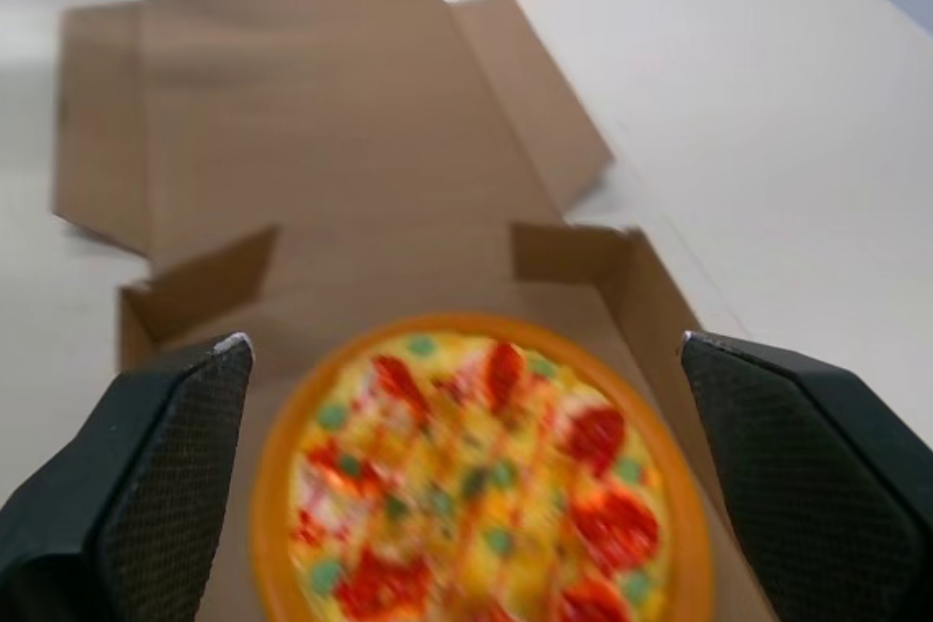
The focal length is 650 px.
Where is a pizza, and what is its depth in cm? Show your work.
Location: (478, 519)
Opposite edges: (287, 505), (665, 505)
Apparent span = 665 - 287 = 378 px
Actual span ~ 13.2 cm
Distance = focal length * actual span / apparent span = 650 * 13.2 / 378 = 22.7 cm
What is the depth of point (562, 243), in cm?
29.7
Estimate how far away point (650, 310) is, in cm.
28.6
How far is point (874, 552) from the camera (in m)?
0.062
